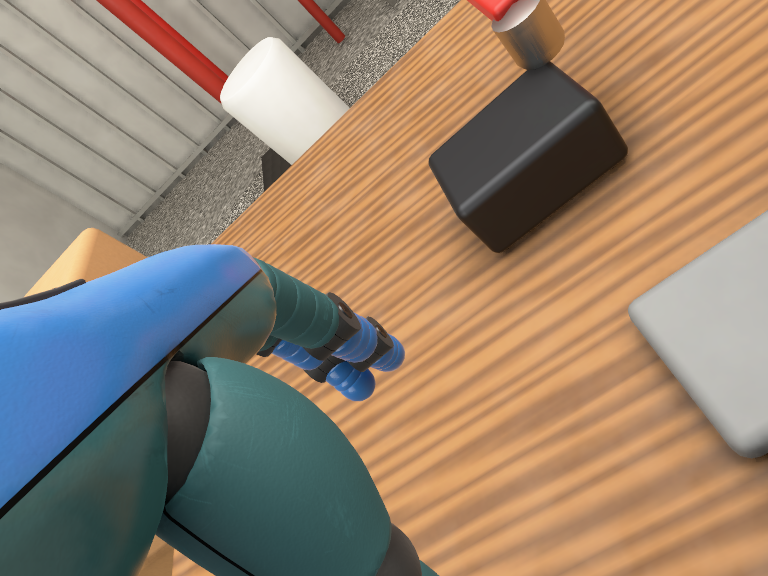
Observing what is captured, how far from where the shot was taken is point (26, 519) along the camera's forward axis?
53mm

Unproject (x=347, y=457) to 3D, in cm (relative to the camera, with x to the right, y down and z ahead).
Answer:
(-0.6, 2.8, 9.3)

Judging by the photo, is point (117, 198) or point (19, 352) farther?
point (117, 198)

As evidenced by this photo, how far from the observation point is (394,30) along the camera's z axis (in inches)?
105.22

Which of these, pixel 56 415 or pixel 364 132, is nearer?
pixel 56 415

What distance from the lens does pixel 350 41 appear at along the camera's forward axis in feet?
9.838

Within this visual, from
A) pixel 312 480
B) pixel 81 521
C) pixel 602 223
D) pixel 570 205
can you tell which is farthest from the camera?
pixel 570 205

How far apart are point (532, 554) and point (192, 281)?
272mm

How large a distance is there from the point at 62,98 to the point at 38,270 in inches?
41.67

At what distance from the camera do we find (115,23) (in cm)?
317.7

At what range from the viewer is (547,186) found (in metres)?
0.391

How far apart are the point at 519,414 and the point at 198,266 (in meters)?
0.282

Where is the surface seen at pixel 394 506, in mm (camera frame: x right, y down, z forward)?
(7, 149, 378)

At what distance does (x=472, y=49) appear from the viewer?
2.017ft

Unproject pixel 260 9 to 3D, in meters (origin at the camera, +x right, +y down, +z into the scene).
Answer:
(-0.723, -1.629, 3.256)

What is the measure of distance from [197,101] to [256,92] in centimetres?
163.0

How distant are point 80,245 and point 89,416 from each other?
954 mm

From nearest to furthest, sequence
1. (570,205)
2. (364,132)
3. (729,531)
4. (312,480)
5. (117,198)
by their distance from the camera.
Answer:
(312,480) < (729,531) < (570,205) < (364,132) < (117,198)

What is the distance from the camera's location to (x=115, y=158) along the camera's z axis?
3676 mm

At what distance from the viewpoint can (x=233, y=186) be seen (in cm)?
309.0

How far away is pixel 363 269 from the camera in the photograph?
543mm

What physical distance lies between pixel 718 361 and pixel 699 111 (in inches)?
7.62

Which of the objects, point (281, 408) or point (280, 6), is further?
point (280, 6)
